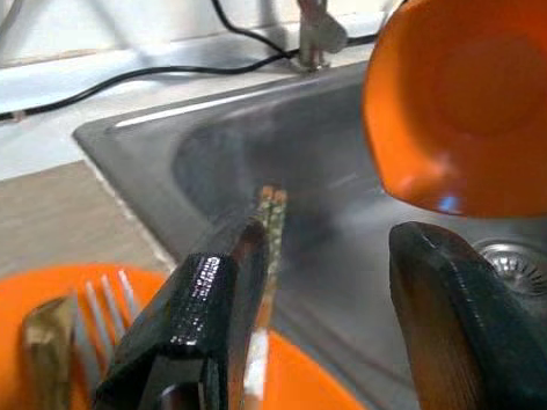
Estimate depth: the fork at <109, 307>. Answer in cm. 18.0 cm
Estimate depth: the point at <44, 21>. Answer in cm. 39.5 cm
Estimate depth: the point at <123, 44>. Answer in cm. 44.2 cm
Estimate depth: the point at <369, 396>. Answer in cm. 16.9 cm
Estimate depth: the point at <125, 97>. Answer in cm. 43.1 cm
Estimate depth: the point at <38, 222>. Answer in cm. 26.5 cm
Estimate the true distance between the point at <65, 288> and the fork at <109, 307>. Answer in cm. 2.4 cm
